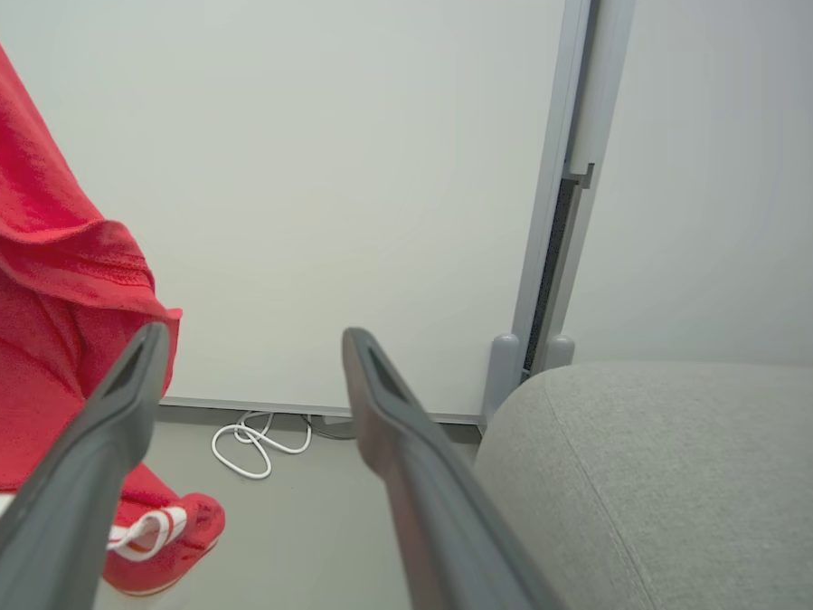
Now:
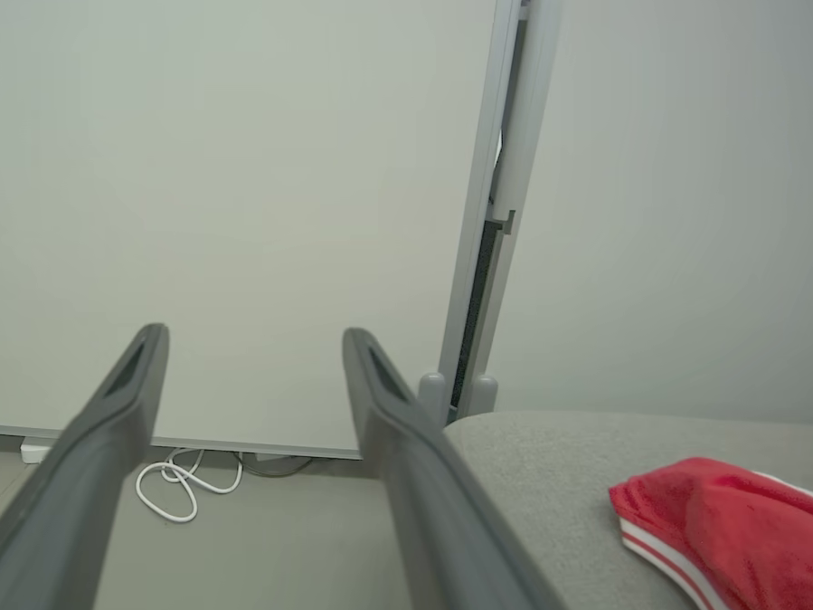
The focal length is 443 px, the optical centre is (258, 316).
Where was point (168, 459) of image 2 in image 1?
[240, 421]
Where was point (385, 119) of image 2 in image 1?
[457, 76]
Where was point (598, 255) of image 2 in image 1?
[684, 208]
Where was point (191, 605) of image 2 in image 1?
[271, 552]
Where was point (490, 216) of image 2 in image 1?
[567, 173]
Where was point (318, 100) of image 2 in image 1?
[388, 61]
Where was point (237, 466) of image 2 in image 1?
[306, 428]
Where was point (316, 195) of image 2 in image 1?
[386, 158]
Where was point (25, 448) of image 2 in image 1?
hidden
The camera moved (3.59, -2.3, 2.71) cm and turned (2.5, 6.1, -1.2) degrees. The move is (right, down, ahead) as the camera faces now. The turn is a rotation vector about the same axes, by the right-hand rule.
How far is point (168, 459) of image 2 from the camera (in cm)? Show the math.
Match in image 1: (240, 421)
Lens distortion: small
Corrected for the turn = (240, 421) rotated by (-2.5, -6.1, 1.2) degrees = (189, 442)
Shift in x = 189 - 168 = 21 px
Pixels from centre = 189 - 258 = -69 px
Depth = (focal length * move right - pixels from centre * move ahead) / shift = (443 * 3.59 - (-69) * 2.71) / 21 = (1590.37 - (-186.99)) / 21 = 1777.36 / 21 = 84.6 cm
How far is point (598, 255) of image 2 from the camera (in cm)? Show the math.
Match in image 1: (684, 208)
Lens distortion: too large to triangulate
Depth by eye ~ 60.8 cm
